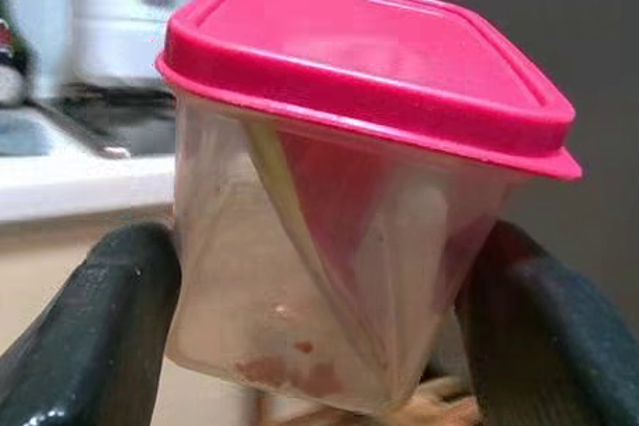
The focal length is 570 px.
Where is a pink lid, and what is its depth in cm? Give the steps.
Position in the image: (408, 89)
Edges: (172, 17), (571, 106)
Span in pixels = √((571 - 172)² + (106 - 17)²) = 409 px
Real span ≈ 5.5 cm
Distance = focal length · real span / span in pixels = 570 · 5.5 / 409 = 7.7 cm
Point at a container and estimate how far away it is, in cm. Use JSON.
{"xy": [362, 124], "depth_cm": 7.2}
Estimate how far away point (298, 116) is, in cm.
7.2
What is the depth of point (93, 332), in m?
0.06
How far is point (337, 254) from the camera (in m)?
0.09
